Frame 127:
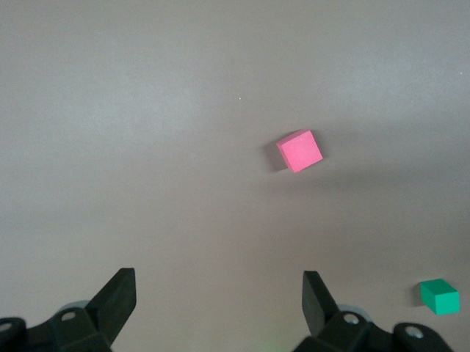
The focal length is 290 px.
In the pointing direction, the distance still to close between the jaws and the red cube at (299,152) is 14.4 in.
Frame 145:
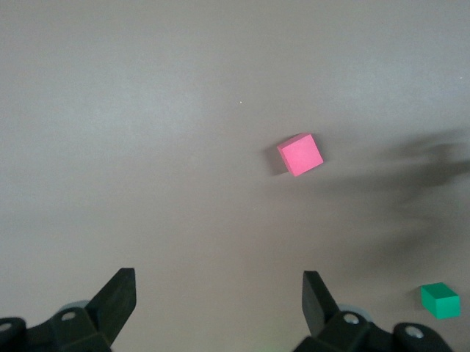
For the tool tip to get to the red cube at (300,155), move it 4.9 in to the right, 2.9 in up and 14.4 in forward.
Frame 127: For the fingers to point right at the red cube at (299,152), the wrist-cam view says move up.
